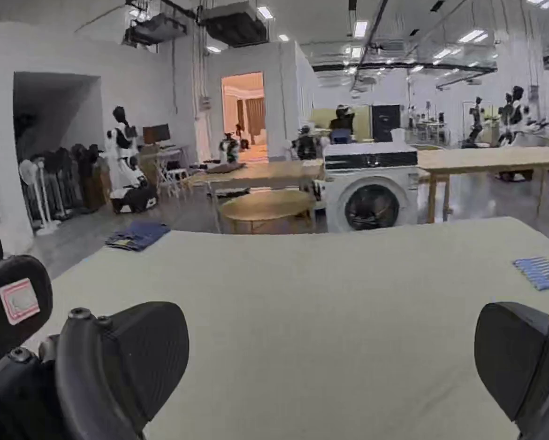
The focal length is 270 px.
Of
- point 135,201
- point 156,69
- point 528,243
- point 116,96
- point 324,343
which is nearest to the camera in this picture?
point 324,343

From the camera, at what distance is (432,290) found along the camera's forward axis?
25.68 inches

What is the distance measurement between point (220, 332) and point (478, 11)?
28.647 feet

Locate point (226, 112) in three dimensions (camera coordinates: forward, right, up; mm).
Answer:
(6507, -1326, 2702)

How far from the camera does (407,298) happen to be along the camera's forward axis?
0.649 meters

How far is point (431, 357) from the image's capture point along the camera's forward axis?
45.0cm

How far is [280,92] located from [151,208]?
4.057 metres

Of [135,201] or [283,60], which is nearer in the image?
[135,201]

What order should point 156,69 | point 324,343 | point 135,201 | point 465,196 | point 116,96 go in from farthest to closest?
point 156,69 → point 116,96 → point 135,201 → point 465,196 → point 324,343

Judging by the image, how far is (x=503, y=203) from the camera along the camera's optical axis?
2384 millimetres

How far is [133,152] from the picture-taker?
365.7 centimetres

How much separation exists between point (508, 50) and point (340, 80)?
5.037m

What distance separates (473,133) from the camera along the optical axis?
193.21 inches

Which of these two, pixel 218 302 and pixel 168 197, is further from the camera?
pixel 168 197

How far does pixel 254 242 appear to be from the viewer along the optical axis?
1.144 m

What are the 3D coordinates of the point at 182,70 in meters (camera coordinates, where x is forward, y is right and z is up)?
(5.510, -2.356, 3.380)

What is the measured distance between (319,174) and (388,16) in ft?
27.640

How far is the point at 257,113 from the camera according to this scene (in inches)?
250.22

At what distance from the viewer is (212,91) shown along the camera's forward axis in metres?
6.176

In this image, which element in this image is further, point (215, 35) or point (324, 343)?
point (215, 35)

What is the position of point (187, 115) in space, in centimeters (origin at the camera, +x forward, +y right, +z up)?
(585.2, -214.6, 234.8)

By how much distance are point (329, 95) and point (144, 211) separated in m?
6.408

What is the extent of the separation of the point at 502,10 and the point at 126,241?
25.728 ft
